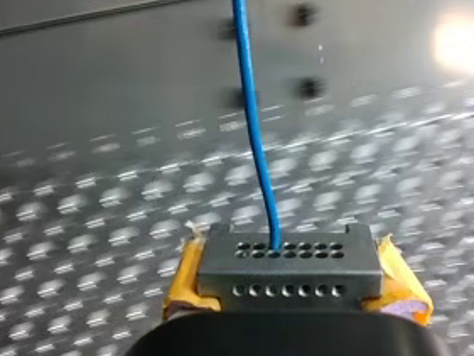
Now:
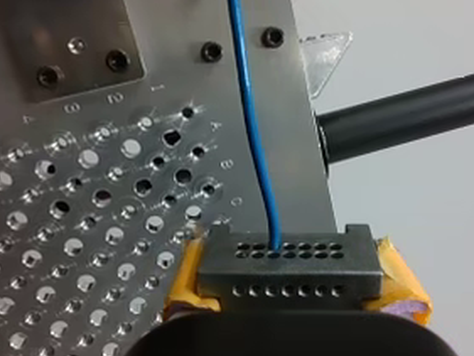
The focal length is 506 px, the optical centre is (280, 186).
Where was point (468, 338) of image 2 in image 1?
out of view
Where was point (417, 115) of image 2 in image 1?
out of view
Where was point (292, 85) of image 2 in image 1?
out of view
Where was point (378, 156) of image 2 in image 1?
out of view
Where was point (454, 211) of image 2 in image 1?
out of view
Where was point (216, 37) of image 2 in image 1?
out of view
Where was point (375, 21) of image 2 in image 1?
out of view
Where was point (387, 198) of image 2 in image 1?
out of view
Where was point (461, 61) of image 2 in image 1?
out of view
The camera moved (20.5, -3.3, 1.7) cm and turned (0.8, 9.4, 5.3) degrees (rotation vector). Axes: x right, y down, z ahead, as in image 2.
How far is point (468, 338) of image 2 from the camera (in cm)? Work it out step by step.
Match in image 1: out of view, so can't triangulate
Depth ≈ 35.3 cm
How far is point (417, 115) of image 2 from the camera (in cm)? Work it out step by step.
Match in image 1: out of view, so can't triangulate
Depth ≈ 30.1 cm
